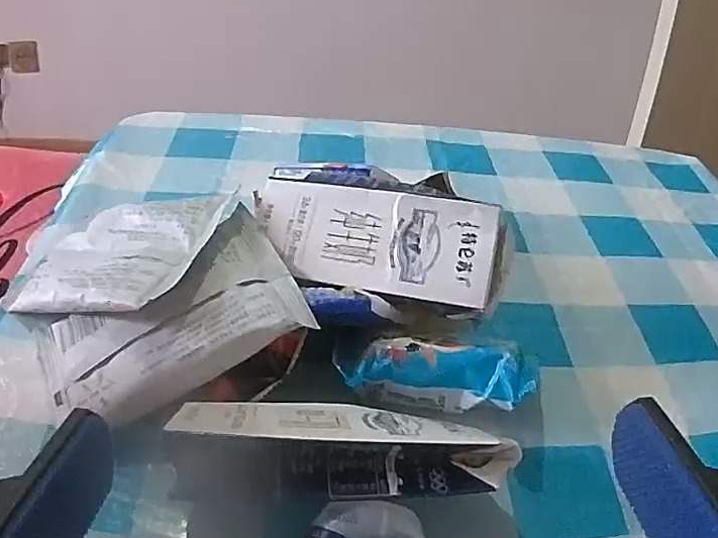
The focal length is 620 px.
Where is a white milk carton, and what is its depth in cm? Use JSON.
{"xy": [387, 255], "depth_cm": 30.9}
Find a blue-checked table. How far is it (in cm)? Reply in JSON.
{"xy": [662, 306], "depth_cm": 38.7}
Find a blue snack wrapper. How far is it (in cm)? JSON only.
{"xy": [435, 371], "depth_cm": 28.7}
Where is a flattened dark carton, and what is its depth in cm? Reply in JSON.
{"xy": [341, 445], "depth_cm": 22.4}
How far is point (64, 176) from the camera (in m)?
0.656
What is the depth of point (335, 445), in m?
0.223
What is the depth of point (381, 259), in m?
0.309
